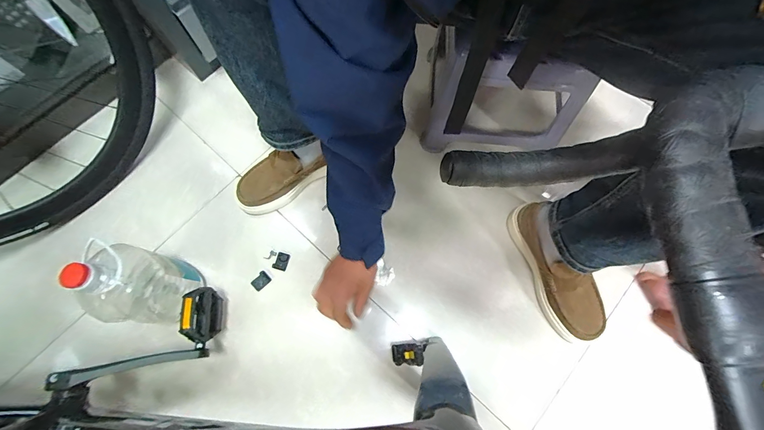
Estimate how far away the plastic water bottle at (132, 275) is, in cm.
56.8
